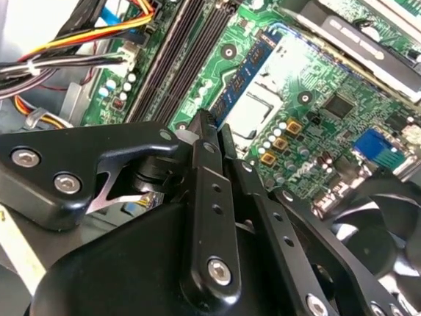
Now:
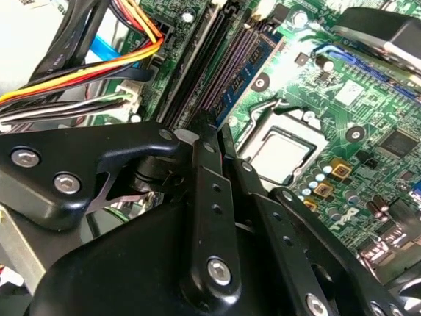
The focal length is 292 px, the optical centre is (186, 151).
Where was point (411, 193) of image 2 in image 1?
[351, 150]
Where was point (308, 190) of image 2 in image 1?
[268, 143]
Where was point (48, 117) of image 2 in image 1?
[68, 65]
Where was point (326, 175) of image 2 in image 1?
[283, 131]
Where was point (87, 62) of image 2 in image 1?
[98, 25]
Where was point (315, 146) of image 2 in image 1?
[273, 106]
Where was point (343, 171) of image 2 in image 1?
[295, 128]
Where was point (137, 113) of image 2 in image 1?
[133, 72]
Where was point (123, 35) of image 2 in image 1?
[124, 11]
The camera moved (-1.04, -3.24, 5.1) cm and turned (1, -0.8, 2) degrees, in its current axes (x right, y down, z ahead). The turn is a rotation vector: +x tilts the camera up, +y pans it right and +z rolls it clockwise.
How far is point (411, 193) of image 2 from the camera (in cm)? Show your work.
Same point in image 1: (351, 150)
Lens distortion: small
Corrected for the turn = (351, 150) rotated by (-1, 0.8, -2) degrees = (356, 149)
Parallax in x = 356 − 411 = -55 px
Pixels from centre = 356 − 186 = 170 px
Depth = (focal length × move right − pixels from centre × move ahead) ÷ parallax = (292 × (-1.04) − 170 × 5.1) ÷ (-55) = (-303.68 − 867) ÷ (-55) = -1170.68 ÷ (-55) = 21.3 cm
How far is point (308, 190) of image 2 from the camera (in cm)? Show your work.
Same point in image 1: (268, 143)
Lens distortion: small
Corrected for the turn = (268, 143) rotated by (-1, 0.8, -2) degrees = (272, 145)
Parallax in y = 145 − 190 = -45 px
Pixels from centre = 145 − 151 = -6 px
Depth = (focal length × move down − pixels from centre × move ahead) ÷ parallax = (292 × (-3.24) − (-6) × 5.1) ÷ (-45) = (-946.08 − (-30.6)) ÷ (-45) = -915.48 ÷ (-45) = 20.3 cm
